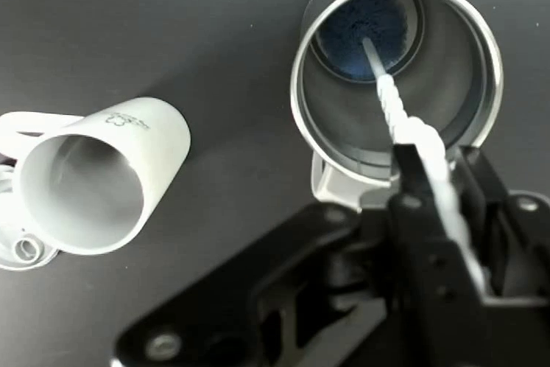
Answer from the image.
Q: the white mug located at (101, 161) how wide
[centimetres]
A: 10.9cm
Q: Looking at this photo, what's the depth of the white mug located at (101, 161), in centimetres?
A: 43.3cm
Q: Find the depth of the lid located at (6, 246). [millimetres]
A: 471mm
